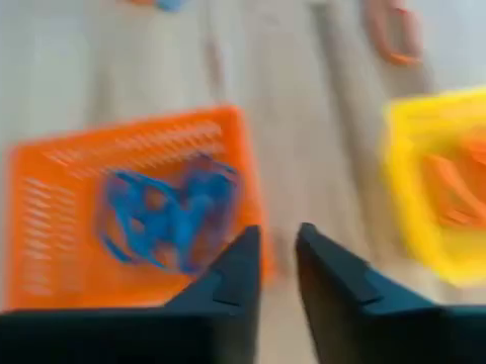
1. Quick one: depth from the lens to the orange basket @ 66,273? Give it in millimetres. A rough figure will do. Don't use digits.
Two hundred twenty-six millimetres.
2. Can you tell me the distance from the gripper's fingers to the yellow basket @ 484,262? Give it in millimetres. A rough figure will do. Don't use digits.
One hundred forty-four millimetres.
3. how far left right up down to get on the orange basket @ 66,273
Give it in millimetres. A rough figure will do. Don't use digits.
Left: one hundred thirty-eight millimetres, down: eighty-three millimetres.
